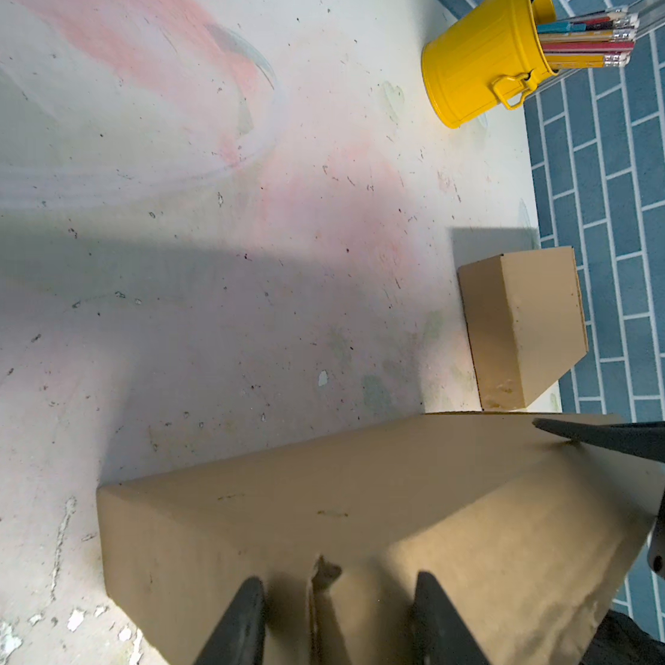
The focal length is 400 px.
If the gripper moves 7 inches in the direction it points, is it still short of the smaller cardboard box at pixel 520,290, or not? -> Yep
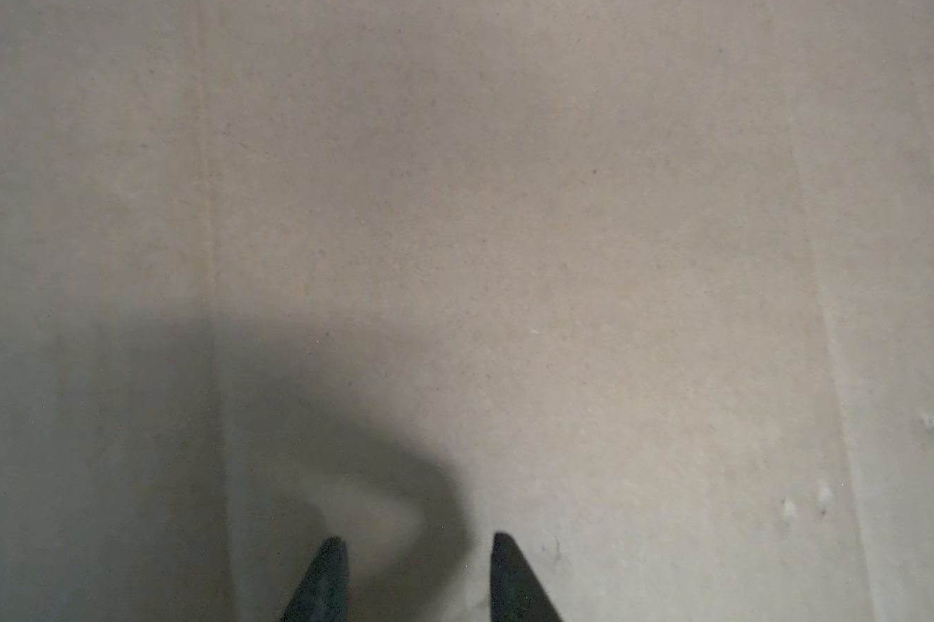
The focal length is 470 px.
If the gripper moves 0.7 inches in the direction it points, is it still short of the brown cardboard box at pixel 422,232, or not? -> Yep
